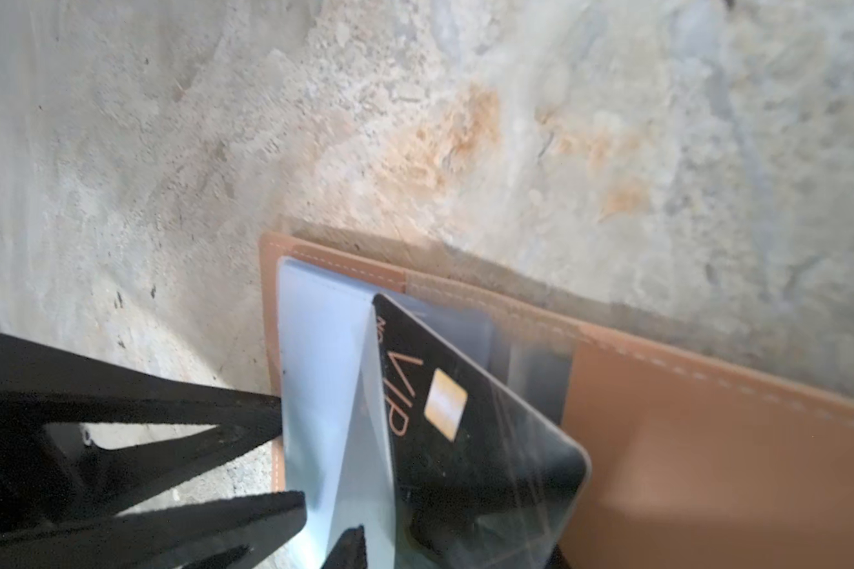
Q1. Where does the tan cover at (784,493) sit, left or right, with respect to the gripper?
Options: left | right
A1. right

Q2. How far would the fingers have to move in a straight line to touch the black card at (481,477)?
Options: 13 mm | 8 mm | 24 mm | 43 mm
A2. 24 mm

